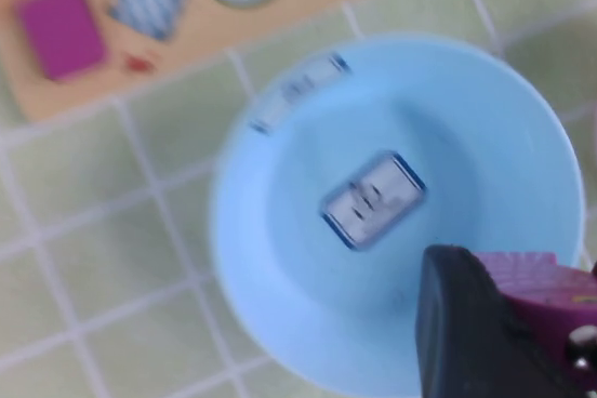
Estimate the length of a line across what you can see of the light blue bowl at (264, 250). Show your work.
True size ≈ 12.1 cm
Edges: (243, 326), (530, 84)
Size in the image = √((530 - 243)² + (326 - 84)²) = 375 px
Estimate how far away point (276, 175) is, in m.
0.253
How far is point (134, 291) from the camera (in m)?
0.252
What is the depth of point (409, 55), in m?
0.222
